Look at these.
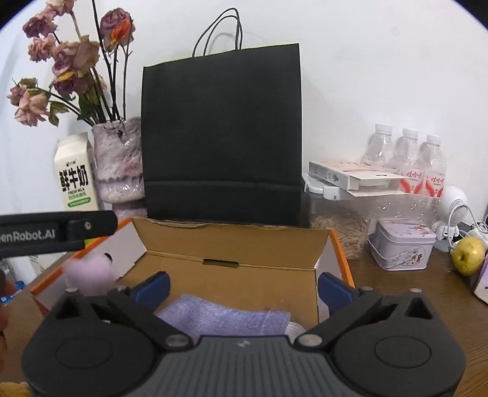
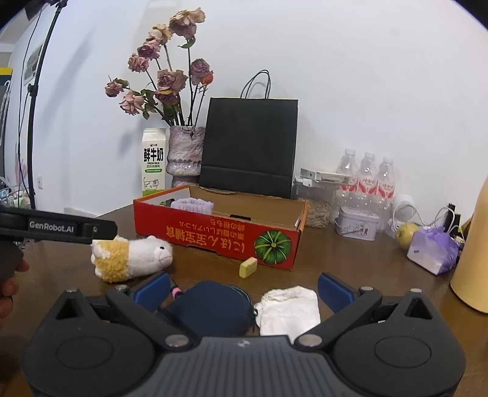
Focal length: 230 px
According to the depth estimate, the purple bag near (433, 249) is 36 cm from the camera.
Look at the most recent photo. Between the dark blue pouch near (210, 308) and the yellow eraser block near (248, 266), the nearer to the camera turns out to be the dark blue pouch.
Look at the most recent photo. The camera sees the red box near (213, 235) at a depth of 38 cm.
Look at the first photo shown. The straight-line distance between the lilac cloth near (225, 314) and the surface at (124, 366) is 21 cm.
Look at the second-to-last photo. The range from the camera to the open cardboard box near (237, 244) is 33 cm.
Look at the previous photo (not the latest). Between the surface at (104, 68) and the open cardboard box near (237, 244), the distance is 51 cm.
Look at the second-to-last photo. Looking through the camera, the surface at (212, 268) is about 34 cm away.
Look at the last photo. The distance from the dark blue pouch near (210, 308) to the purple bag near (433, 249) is 46 cm.
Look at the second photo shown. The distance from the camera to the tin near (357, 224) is 52 cm.
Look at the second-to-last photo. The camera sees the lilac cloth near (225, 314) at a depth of 24 cm.
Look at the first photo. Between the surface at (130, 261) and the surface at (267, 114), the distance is 31 cm.
